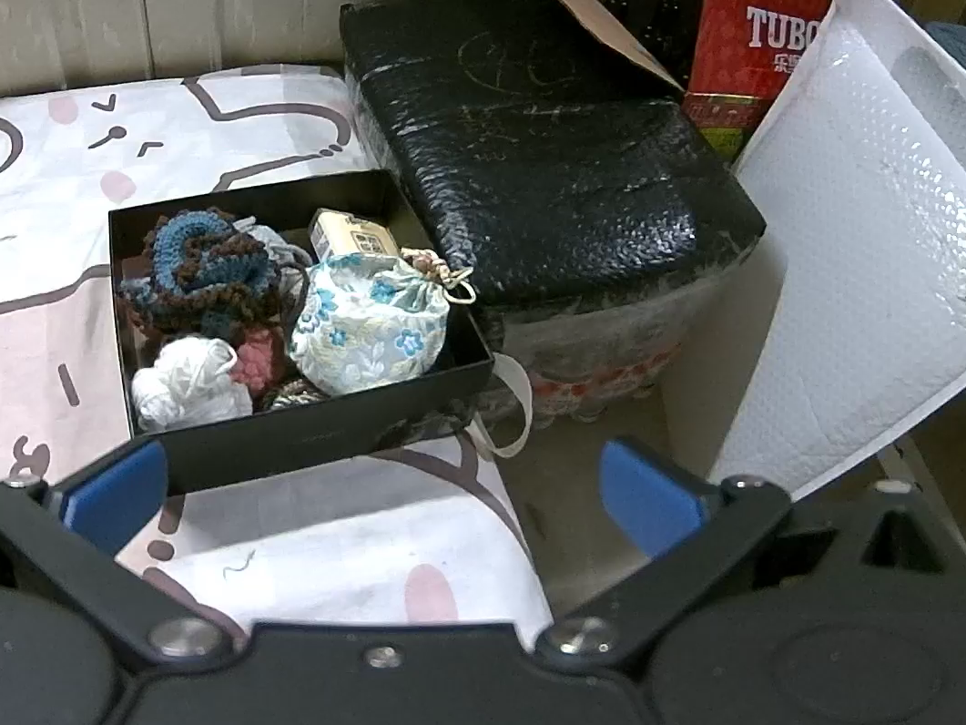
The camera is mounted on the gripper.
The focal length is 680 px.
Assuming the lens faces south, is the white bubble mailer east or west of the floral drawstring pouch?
west
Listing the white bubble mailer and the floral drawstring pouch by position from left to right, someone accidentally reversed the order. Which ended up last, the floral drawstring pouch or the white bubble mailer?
the floral drawstring pouch
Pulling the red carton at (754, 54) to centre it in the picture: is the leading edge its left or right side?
left
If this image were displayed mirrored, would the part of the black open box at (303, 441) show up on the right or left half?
right
